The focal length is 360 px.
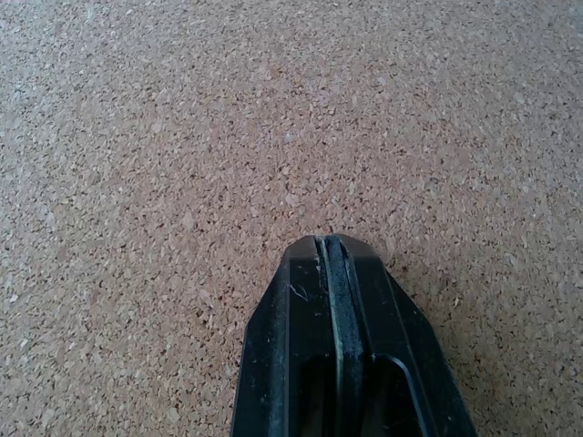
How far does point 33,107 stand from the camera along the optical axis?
0.130 meters

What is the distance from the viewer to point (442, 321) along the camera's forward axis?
9.8 centimetres

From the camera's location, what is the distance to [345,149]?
0.390 feet

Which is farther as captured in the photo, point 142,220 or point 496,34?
point 496,34

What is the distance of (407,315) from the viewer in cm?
6.7

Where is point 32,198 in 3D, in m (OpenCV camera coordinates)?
(-0.084, -0.007, 0.116)

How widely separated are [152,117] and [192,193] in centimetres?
3.5

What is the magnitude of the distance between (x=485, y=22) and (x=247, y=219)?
0.120 meters

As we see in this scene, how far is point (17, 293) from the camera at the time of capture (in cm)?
10.5

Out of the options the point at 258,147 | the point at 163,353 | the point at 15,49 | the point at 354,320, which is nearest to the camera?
the point at 354,320

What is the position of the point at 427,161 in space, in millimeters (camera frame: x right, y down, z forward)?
(44, -19, 116)

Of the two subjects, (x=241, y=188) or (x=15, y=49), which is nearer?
(x=241, y=188)

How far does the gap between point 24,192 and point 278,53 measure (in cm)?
10.0

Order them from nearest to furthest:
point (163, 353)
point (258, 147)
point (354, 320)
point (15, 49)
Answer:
point (354, 320)
point (163, 353)
point (258, 147)
point (15, 49)

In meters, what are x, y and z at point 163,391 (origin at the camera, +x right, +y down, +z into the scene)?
(-0.033, 0.045, 0.093)

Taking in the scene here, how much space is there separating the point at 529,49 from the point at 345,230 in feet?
0.331

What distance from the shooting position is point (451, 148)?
118mm

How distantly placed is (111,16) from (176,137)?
0.069 meters

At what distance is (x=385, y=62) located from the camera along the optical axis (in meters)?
0.132

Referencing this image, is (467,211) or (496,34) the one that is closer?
(467,211)

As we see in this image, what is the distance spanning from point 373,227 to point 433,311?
0.095 ft

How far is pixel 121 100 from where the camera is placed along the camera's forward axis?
0.425 feet

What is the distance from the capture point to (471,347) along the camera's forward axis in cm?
9.6
